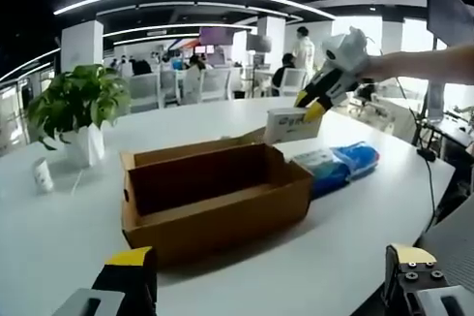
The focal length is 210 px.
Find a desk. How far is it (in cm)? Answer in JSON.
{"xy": [270, 295], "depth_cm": 22.7}
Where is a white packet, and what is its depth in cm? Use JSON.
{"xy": [292, 123], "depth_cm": 37.7}
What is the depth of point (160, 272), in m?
0.233
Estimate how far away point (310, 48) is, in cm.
323.9
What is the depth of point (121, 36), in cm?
435.7
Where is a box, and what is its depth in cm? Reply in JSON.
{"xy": [213, 196], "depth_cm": 40.2}
